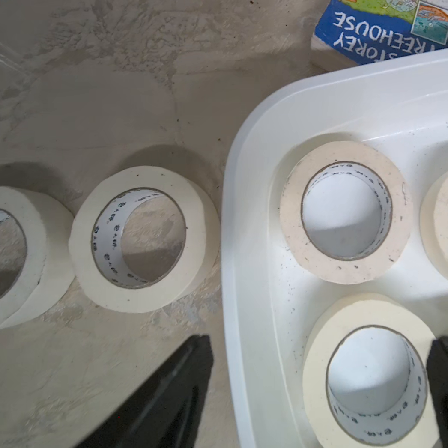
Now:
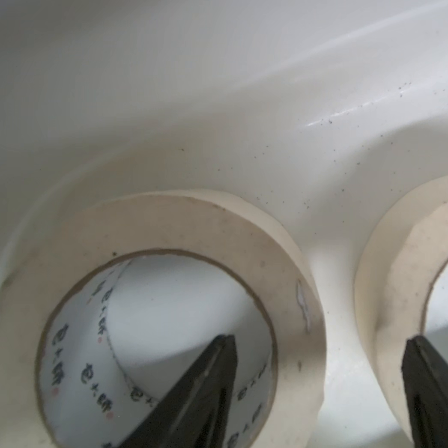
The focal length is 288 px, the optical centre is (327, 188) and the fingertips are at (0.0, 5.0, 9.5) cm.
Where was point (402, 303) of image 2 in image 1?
[446, 200]
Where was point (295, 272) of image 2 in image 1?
[402, 179]
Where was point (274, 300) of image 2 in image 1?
[393, 189]
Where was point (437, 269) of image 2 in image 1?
out of view
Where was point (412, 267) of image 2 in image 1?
out of view
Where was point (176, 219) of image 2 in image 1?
[359, 151]
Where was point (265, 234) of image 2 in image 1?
[391, 162]
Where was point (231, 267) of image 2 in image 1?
[377, 173]
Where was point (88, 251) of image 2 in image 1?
[327, 157]
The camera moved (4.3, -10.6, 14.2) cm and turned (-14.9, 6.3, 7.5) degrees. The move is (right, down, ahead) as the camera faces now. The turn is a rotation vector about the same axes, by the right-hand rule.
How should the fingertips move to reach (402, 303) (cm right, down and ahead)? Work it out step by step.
Match in image 1: (446, 200)
Lens distortion: small
Corrected for the turn = (446, 200) rotated by (14.9, -6.3, -7.5) degrees = (409, 112)
Parallax in y = 112 − 303 = -191 px
Pixels from centre = 112 − 188 = -76 px
Depth = (focal length × move down − pixels from centre × move ahead) ÷ parallax = (288 × (-10.6) − (-76) × 14.2) ÷ (-191) = (-3052.8 − (-1079.2)) ÷ (-191) = -1973.6 ÷ (-191) = 10.3 cm
Right of the camera ≈ 2.7 cm
Down from the camera ≈ 3.8 cm
From the fingertips = (right, down, depth) − fingertips = (2.7, 3.8, 10.3) − (0.0, 5.0, 9.5) = (2.7, -1.2, 0.8) cm
Would the fingertips close on that exact spot? maybe
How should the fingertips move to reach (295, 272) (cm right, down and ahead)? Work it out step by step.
Match in image 1: (402, 179)
Lens distortion: small
Corrected for the turn = (402, 179) rotated by (14.9, -6.3, -7.5) degrees = (365, 95)
Parallax in y = 95 − 272 = -177 px
Pixels from centre = 95 − 188 = -93 px
Depth = (focal length × move down − pixels from centre × move ahead) ÷ parallax = (288 × (-10.6) − (-93) × 14.2) ÷ (-177) = (-3052.8 − (-1320.6)) ÷ (-177) = -1732.2 ÷ (-177) = 9.8 cm
Right of the camera ≈ -1.1 cm
Down from the camera ≈ 2.7 cm
From the fingertips = (right, down, depth) − fingertips = (-1.1, 2.7, 9.8) − (0.0, 5.0, 9.5) = (-1.1, -2.3, 0.3) cm
Would the fingertips close on that exact spot? no
